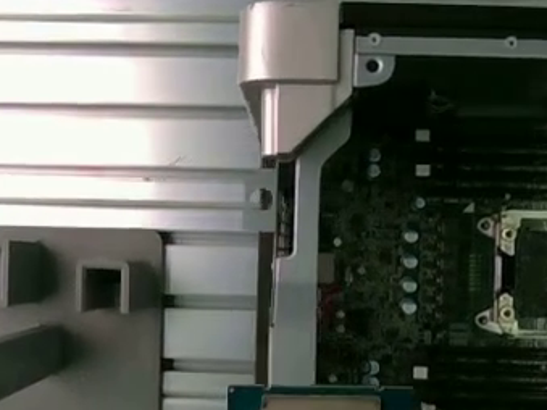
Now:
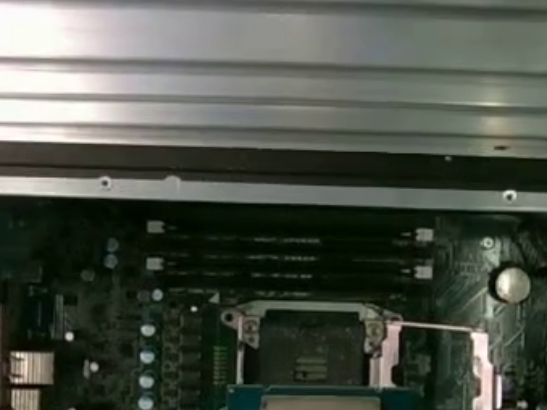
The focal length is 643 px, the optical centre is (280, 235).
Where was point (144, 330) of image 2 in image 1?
[407, 236]
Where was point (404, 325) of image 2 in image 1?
out of view
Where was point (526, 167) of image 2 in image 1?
out of view
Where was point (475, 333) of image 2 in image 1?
out of view
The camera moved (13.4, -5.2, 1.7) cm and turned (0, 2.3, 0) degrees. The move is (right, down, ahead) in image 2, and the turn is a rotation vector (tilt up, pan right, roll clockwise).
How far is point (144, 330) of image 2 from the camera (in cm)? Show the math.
In image 1: (407, 236)
Lens distortion: small
Corrected for the turn = (407, 236) rotated by (0, -2.3, 0) degrees = (380, 236)
Disparity in x = 380 - 144 = 236 px
Pixels from centre = 380 - 280 = 100 px
Depth = (focal length * move right - pixels from centre * move ahead) / disparity = (643 * 13.4 - 100 * 1.7) / 236 = (8616.2 - 170) / 236 = 8446.2 / 236 = 35.8 cm
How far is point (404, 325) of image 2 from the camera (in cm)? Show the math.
In image 1: out of view, so can't triangulate
Depth: about 35.9 cm
